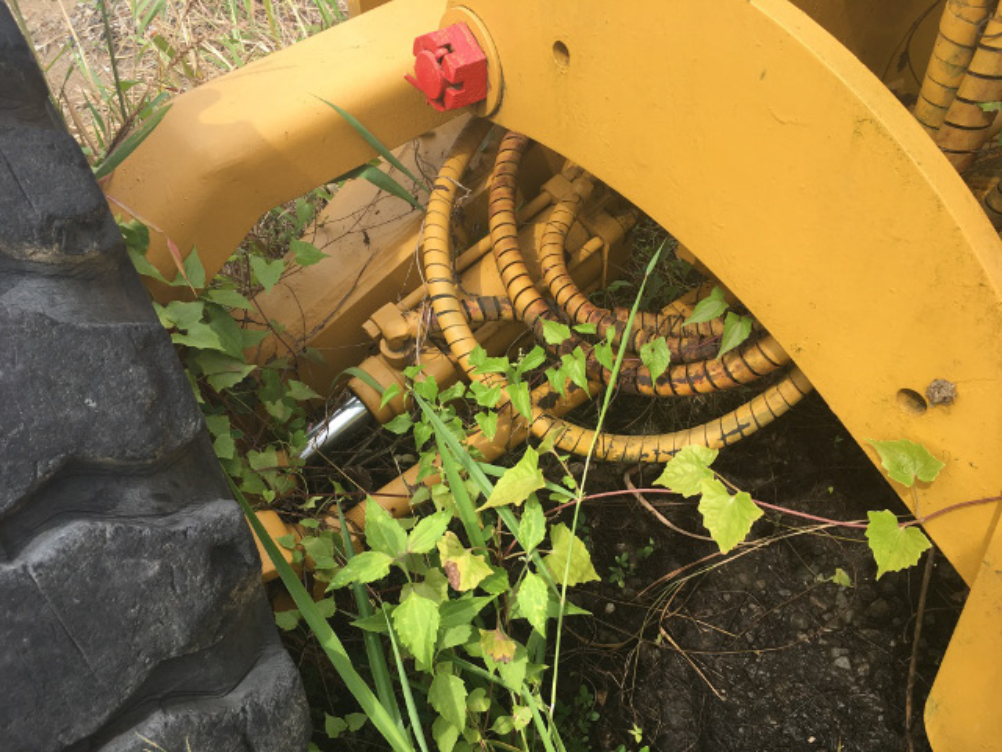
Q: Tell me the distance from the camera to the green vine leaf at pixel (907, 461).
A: About 1.51 m.
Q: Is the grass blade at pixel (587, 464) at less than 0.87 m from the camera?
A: Nope.
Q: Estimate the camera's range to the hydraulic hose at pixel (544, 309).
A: The hydraulic hose at pixel (544, 309) sits about 1.89 m away.
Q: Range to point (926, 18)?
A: About 1.85 m.
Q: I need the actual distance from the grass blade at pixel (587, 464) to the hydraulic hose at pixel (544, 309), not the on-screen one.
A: I'd say 0.29 m.
